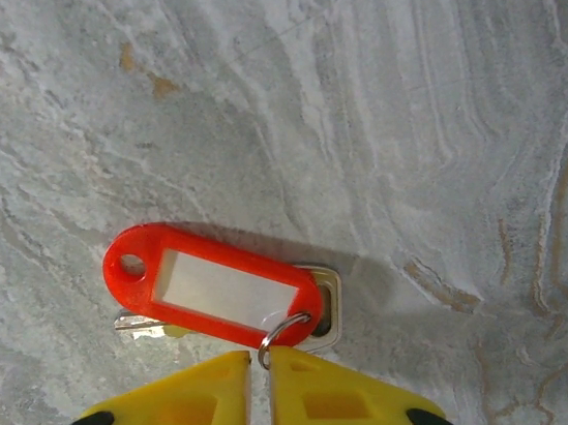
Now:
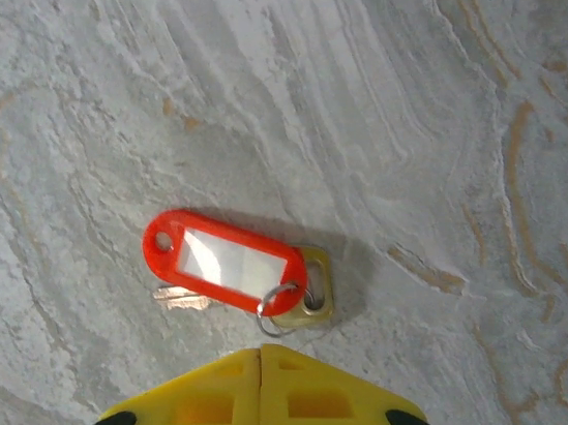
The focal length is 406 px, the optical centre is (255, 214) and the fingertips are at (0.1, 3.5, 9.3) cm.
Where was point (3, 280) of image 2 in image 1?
out of view
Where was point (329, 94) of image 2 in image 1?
[370, 65]
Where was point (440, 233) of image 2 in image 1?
[467, 249]
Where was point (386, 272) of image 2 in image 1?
[397, 290]
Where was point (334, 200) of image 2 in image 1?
[352, 205]
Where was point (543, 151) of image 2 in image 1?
out of view
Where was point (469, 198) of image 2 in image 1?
[509, 212]
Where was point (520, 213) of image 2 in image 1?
[558, 232]
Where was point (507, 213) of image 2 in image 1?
[544, 231]
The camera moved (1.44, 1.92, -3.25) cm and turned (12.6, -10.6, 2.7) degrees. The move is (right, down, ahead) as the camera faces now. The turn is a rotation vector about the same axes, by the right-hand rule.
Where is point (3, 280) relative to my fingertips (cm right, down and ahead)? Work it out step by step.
Same point in image 1: out of view, so can't triangulate
Estimated depth ≈ 12.7 cm
Right of the camera = (x - centre x) · depth / focal length = (3 - 255) · 12.7 / 406 = -7.9 cm
Down from the camera = (y - centre y) · depth / focal length = (280 - 214) · 12.7 / 406 = 2.1 cm
From the fingertips = (right, down, depth) - fingertips = (-7.9, 2.1, 12.7) - (0.1, 3.5, 9.3) = (-8.0, -1.4, 3.4) cm
If I closed now, would that point be between the fingertips? no
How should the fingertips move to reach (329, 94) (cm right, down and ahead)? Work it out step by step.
Same point in image 1: (370, 65)
Lens distortion: small
Without the rotation = (370, 65) rotated by (-12.6, 10.6, -2.7) degrees = (442, 147)
Disparity in x = 442 - 329 = 113 px
Pixels from centre = 442 - 255 = 187 px
Depth = (focal length · move right - pixels from centre · move ahead) / disparity = (406 · 1.44 - 187 · (-3.25)) / 113 = (584.64 - (-607.75)) / 113 = 1192.39 / 113 = 10.6 cm
Right of the camera = (x - centre x) · depth / focal length = (329 - 255) · 10.6 / 406 = 1.9 cm
Down from the camera = (y - centre y) · depth / focal length = (94 - 214) · 10.6 / 406 = -3.1 cm
From the fingertips = (right, down, depth) - fingertips = (1.9, -3.1, 10.6) - (0.1, 3.5, 9.3) = (1.8, -6.6, 1.3) cm
If I closed now, would that point be between the fingertips? no
